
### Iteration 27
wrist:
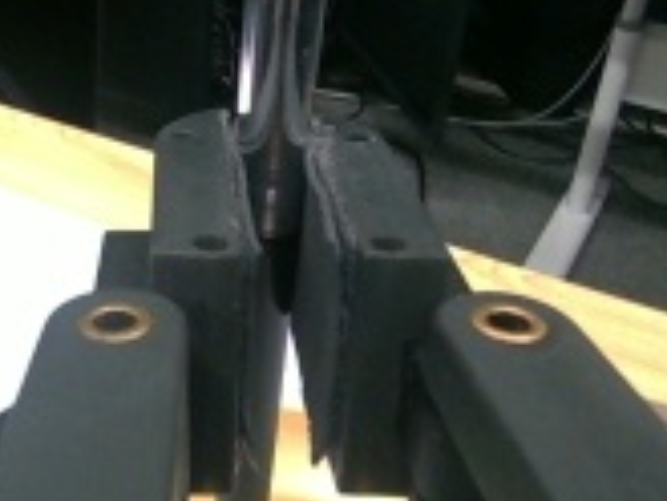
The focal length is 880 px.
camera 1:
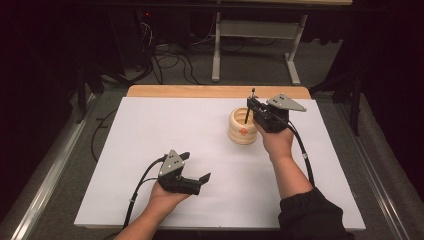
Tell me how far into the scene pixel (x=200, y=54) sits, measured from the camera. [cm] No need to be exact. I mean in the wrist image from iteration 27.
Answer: Around 153 centimetres

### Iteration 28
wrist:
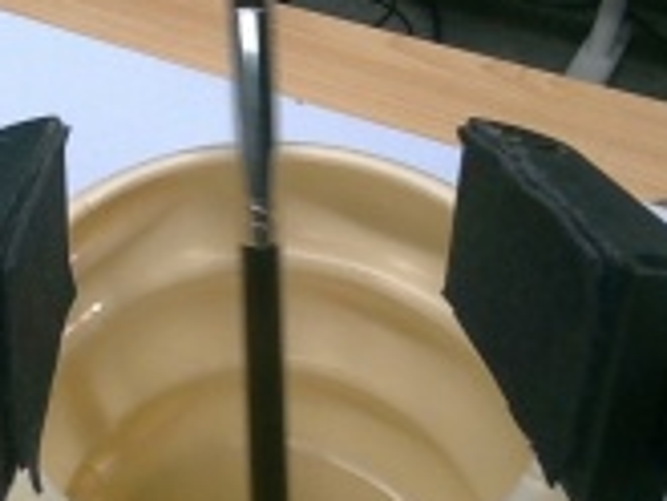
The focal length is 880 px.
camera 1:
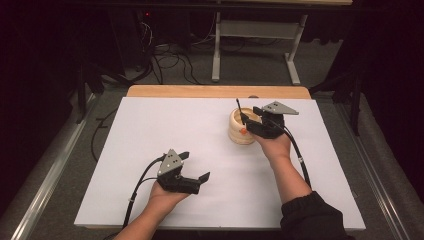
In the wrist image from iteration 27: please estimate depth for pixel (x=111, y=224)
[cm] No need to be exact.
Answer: Around 43 centimetres
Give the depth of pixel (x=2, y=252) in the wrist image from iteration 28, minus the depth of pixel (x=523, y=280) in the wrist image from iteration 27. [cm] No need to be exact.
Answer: -36 centimetres
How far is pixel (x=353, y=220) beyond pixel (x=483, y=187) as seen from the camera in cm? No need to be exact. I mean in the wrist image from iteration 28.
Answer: Around 7 centimetres
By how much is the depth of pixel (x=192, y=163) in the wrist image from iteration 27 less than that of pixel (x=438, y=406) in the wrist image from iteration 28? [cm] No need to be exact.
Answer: 9 centimetres
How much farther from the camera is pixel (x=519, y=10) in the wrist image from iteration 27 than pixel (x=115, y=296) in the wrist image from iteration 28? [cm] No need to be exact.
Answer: 160 centimetres
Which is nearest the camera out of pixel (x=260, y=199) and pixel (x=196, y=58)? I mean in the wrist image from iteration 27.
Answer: Pixel (x=260, y=199)
